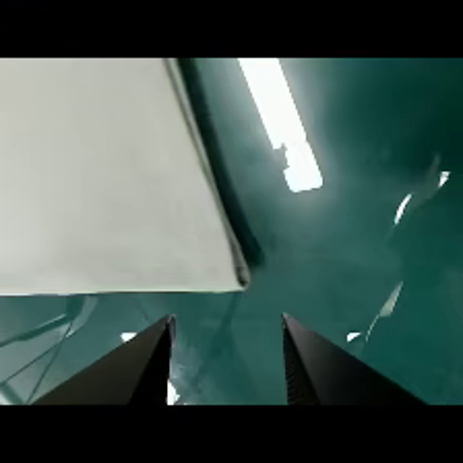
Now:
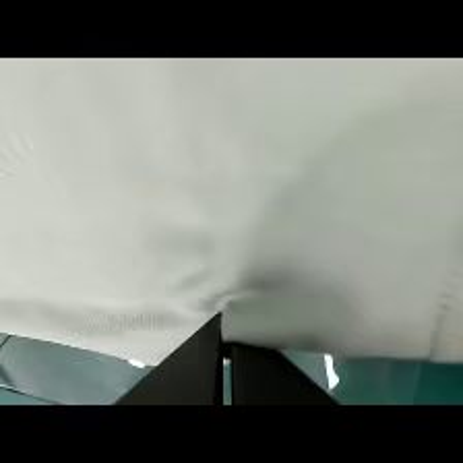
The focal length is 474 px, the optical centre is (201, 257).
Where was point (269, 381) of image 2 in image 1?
on the gripper
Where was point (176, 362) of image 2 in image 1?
on the gripper
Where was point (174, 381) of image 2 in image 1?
on the gripper
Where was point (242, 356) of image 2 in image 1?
on the gripper
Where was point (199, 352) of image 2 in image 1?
on the gripper
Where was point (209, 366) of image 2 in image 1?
on the gripper
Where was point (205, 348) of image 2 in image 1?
on the gripper
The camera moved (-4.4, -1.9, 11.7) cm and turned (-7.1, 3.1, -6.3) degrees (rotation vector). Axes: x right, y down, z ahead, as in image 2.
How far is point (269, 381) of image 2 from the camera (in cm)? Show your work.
In image 1: it moves with the camera, so can't triangulate
Estimated depth ≈ 11.3 cm
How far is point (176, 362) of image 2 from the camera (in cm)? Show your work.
In image 1: it moves with the camera, so can't triangulate
Estimated depth ≈ 12.5 cm
